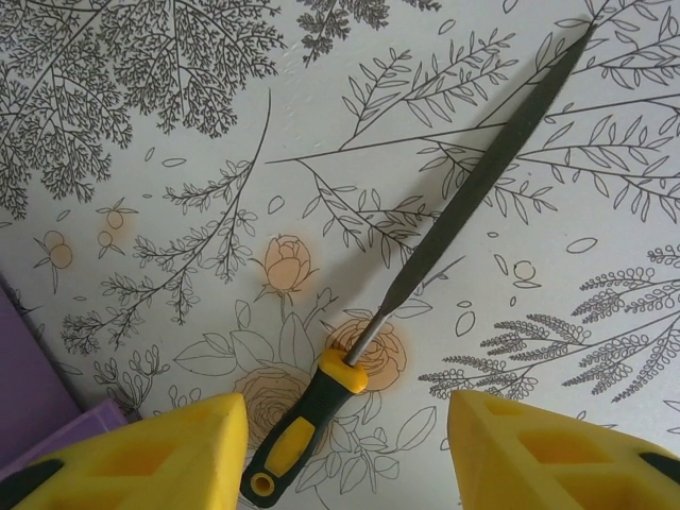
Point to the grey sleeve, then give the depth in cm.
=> Not in the image.
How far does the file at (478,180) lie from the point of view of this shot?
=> 11.7 cm.
